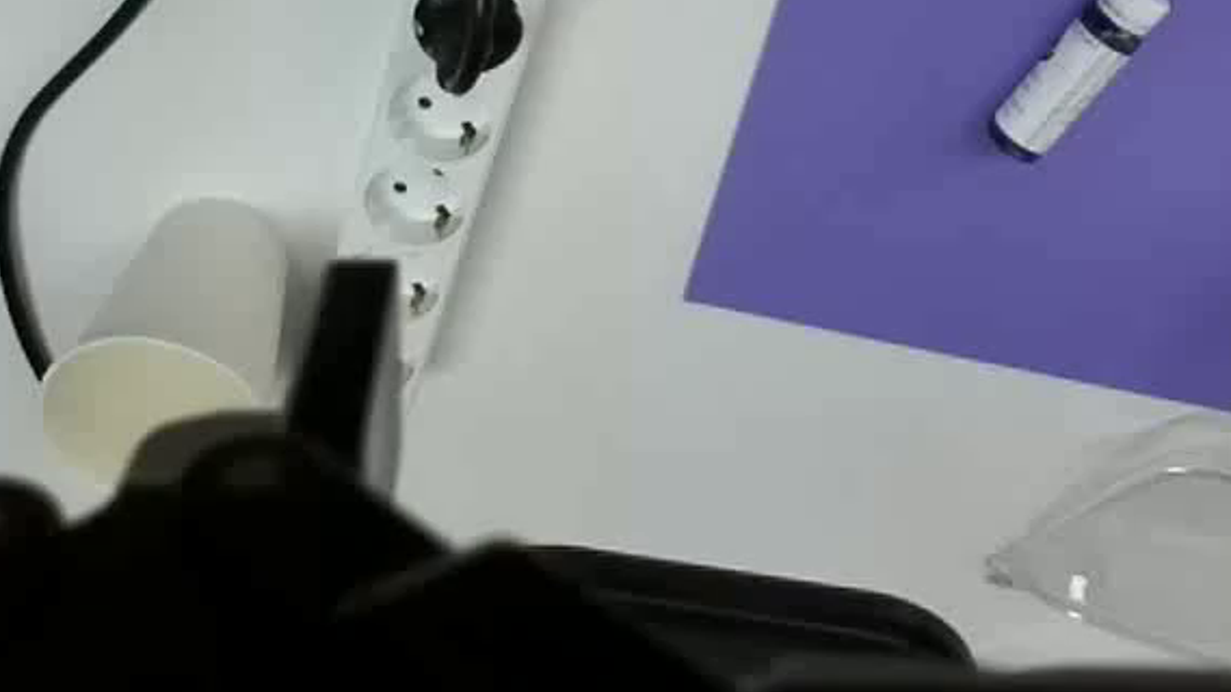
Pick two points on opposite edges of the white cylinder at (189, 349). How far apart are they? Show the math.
Actual span ≈ 12.2 cm
Endpoints: (96, 477), (276, 231)
Span in pixels = √((276 - 96)² + (477 - 231)²) = 305 px
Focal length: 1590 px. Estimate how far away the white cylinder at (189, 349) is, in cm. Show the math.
Depth = focal length × actual span / span in pixels = 1590 × 12.2 / 305 = 63.6 cm
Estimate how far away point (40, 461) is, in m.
0.770
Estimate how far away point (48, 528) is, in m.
0.110
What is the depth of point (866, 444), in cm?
72.4
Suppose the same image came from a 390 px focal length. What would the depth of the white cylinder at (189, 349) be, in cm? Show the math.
Depth = focal length × actual span / span in pixels = 390 × 12.2 / 305 = 15.6 cm
